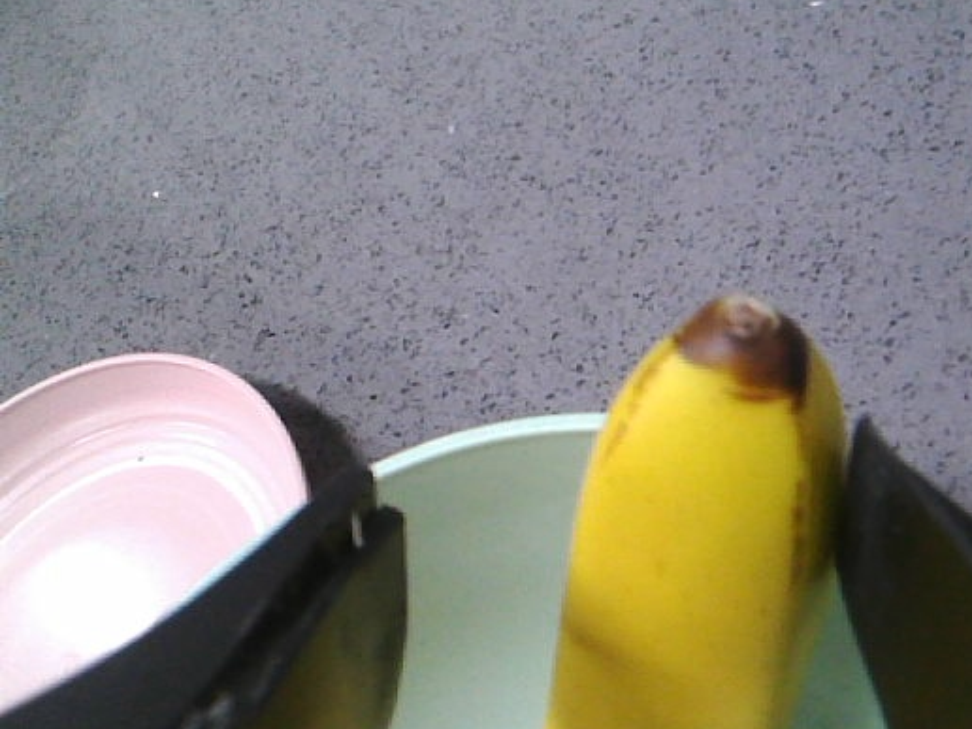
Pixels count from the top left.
How far is the green bowl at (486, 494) from where the fingertips are?
Answer: about 72 millimetres
Please say whether the pink plate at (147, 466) lies to the right of the robot's hand. Write 1 for yes and 0 for no.
Answer: 0
would 400 millimetres of forward travel leave the gripper short of the pink plate
Write 1 for yes and 0 for no.
Answer: 0
